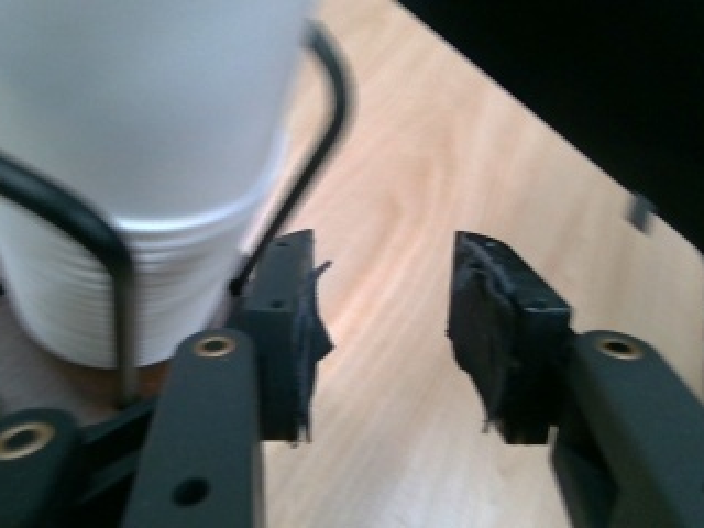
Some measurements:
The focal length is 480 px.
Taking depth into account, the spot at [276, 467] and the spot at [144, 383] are 0.062 metres apart.
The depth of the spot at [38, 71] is 0.073 metres.
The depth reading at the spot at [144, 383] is 0.174 metres.
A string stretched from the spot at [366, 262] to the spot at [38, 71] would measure 0.201 metres.
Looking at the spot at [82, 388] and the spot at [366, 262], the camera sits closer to the spot at [82, 388].
